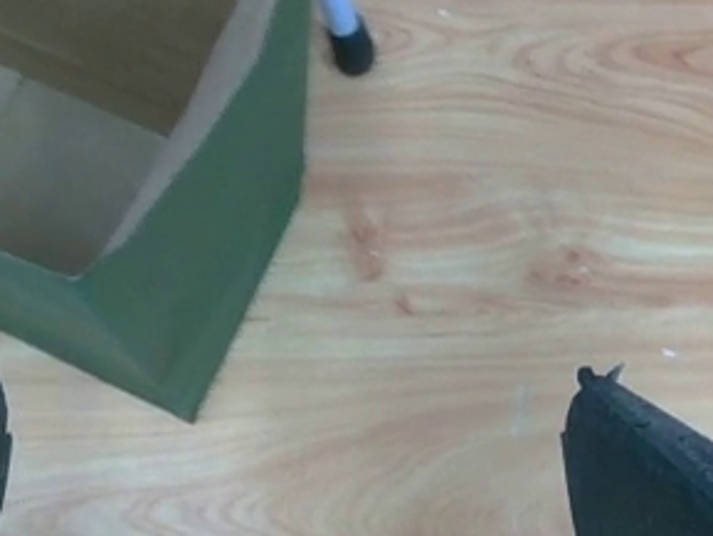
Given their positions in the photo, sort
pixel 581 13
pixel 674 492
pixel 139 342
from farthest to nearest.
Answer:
pixel 581 13 > pixel 139 342 > pixel 674 492

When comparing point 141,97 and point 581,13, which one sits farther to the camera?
point 581,13

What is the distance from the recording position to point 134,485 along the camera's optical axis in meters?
0.445

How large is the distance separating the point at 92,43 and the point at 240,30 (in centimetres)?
20.3

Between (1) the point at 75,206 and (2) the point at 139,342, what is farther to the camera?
(1) the point at 75,206

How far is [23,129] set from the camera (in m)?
0.474

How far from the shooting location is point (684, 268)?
480 millimetres

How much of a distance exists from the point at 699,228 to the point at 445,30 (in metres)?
0.145

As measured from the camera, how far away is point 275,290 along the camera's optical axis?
0.467 metres

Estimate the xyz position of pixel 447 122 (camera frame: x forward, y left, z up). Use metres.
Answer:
(0.489, -0.040, 0.066)

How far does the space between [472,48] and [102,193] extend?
18.2 cm

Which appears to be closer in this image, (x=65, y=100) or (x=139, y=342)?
(x=139, y=342)

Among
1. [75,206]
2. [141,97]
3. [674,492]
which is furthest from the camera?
[75,206]

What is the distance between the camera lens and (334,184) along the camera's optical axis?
1.572 ft

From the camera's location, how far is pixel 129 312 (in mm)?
245

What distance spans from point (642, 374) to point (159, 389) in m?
0.220

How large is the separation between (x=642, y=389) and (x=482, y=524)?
0.299ft

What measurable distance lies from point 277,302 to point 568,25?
188 mm

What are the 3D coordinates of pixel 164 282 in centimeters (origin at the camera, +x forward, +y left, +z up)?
(25.7, 4.7, -0.4)

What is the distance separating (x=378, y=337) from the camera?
0.465 metres

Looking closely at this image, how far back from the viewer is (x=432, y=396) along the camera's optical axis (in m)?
0.461

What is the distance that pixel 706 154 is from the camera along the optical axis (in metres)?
0.493

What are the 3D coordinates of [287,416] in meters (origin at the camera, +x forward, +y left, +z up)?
(0.455, 0.030, -0.063)
